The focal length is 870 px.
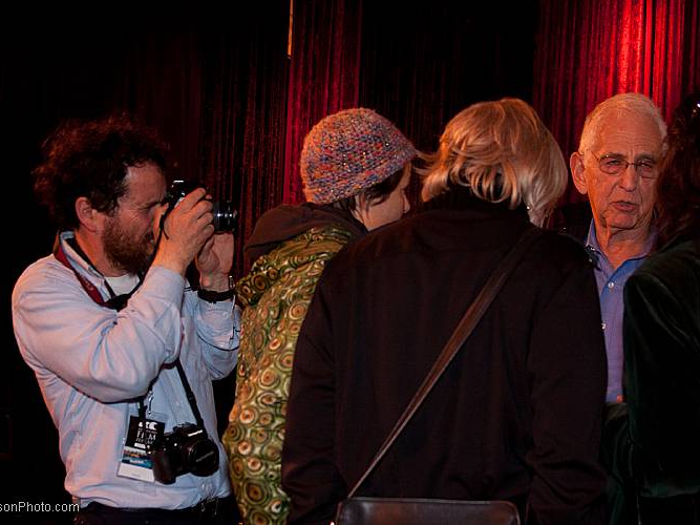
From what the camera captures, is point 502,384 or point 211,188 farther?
point 211,188

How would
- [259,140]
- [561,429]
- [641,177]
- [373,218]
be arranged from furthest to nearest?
[259,140] → [641,177] → [373,218] → [561,429]

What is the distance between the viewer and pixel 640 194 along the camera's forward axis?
2545mm

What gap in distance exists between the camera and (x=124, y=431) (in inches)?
86.7

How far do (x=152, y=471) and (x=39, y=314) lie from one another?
48cm

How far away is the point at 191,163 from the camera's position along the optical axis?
8.01 m

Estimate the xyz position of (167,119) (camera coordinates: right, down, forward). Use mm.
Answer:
(-1660, -1302, 7960)

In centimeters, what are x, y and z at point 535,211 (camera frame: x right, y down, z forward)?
(36, -10, 170)

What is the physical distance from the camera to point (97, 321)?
215 cm

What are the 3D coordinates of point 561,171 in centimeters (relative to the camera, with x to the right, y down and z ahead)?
(42, -18, 172)

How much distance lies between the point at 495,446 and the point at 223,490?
1.00 meters

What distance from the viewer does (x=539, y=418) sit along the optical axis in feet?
5.03

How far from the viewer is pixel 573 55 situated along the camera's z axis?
553cm

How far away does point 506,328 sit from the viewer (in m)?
1.56

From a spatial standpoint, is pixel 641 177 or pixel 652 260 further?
pixel 641 177

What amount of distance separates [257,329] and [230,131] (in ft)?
20.2

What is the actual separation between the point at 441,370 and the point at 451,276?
0.57 ft

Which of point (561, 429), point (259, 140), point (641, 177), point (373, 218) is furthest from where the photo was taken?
point (259, 140)

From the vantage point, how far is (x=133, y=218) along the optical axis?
2.45m

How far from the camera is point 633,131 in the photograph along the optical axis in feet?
8.46

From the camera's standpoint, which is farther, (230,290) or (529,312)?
(230,290)

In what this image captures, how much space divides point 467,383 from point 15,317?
125 centimetres

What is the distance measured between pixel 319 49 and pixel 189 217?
520 cm
